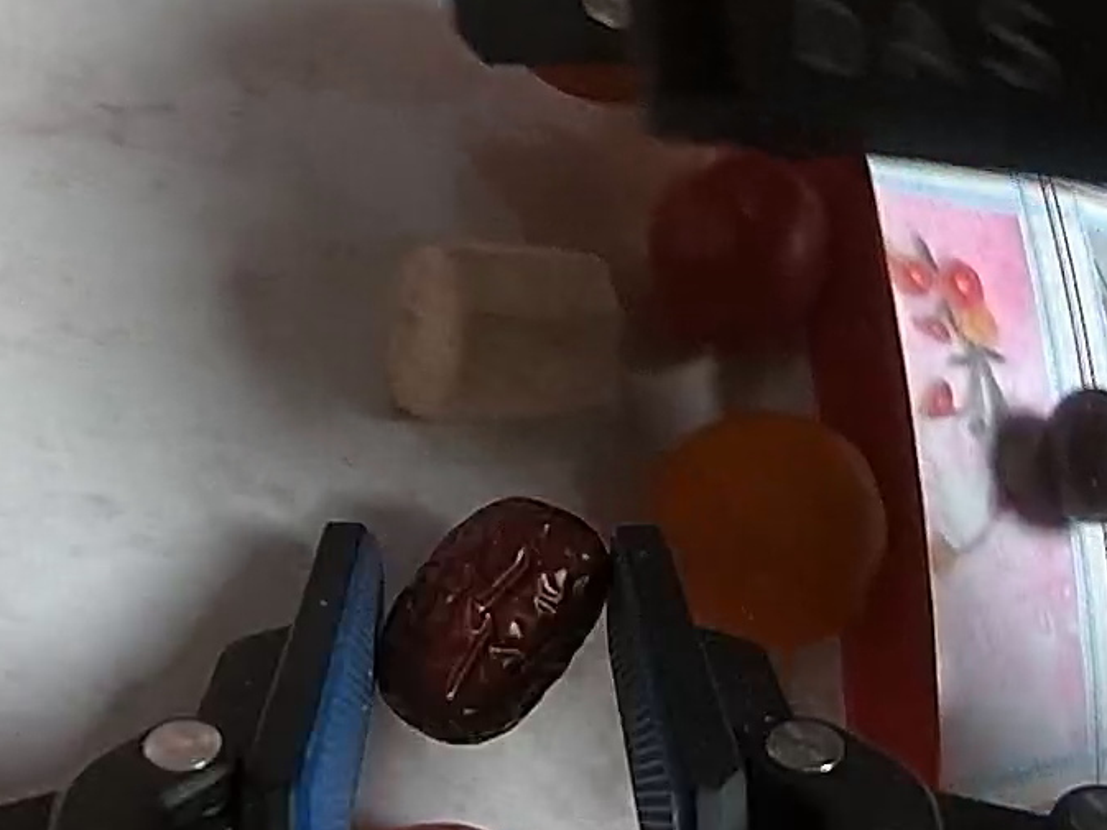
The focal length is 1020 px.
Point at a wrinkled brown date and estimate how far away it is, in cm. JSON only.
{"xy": [500, 607], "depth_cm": 11.2}
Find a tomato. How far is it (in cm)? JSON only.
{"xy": [737, 229], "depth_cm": 15.4}
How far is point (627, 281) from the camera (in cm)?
17.1
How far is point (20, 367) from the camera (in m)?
0.13
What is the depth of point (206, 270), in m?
0.15
